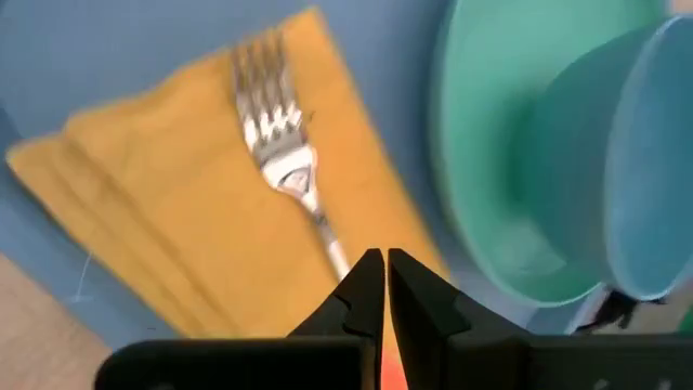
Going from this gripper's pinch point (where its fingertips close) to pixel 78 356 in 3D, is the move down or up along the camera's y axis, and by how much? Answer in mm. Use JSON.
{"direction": "down", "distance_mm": 42}

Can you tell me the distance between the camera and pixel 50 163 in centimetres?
10.9

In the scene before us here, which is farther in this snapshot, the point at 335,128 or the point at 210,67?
the point at 335,128

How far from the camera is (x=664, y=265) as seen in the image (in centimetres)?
21.9

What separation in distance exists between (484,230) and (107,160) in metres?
0.215

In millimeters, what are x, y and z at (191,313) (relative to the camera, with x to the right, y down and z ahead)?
(-64, 47, 141)

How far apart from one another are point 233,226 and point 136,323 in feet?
0.159

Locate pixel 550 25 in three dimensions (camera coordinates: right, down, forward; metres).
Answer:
(0.142, -0.122, 0.244)

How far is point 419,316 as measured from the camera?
0.240 feet

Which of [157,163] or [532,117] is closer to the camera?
[157,163]

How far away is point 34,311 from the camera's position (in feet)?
0.415

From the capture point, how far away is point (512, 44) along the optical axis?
23.1 centimetres

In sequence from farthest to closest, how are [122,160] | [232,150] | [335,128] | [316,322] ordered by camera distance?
1. [335,128]
2. [232,150]
3. [122,160]
4. [316,322]

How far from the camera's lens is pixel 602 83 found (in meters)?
0.166

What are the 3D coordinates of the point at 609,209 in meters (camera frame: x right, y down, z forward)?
(0.119, 0.005, 0.158)

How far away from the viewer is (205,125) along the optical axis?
135 mm

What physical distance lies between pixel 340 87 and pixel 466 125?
3.66 inches

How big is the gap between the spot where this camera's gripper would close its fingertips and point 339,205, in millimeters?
72

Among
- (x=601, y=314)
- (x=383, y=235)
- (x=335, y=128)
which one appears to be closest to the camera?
(x=335, y=128)

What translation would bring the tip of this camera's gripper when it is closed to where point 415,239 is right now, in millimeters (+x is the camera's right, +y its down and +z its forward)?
(29, 5, 100)

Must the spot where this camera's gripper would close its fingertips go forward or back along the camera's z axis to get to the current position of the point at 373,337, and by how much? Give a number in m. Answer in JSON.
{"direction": "back", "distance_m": 0.052}

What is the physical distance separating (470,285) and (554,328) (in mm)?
89

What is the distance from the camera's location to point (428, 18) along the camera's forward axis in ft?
0.647

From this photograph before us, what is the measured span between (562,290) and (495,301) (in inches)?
1.86

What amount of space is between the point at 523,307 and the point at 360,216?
0.176 m

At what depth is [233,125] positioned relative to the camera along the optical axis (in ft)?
0.472

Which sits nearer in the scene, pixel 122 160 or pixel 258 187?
pixel 122 160
